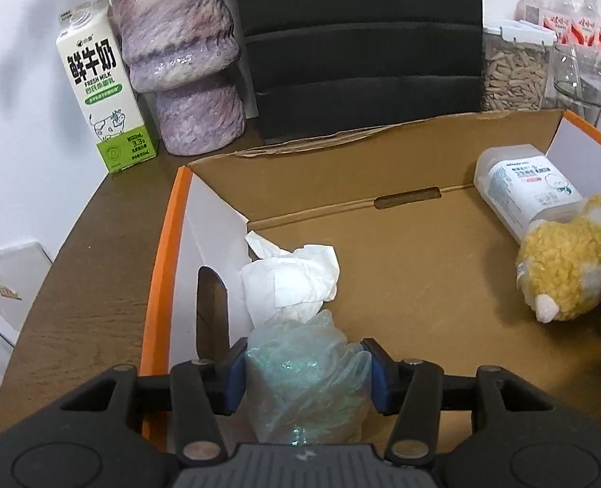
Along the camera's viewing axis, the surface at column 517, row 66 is 0.325 m out.
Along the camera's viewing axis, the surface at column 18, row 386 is 0.200 m out.
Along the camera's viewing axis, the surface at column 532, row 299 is 0.160 m out.
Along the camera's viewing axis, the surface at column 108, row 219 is 0.343 m out.
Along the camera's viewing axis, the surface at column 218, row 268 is 0.199 m out.
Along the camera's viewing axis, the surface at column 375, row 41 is 0.320 m out.
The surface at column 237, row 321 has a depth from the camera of 0.189 m.
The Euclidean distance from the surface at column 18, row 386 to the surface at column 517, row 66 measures 0.591 m.
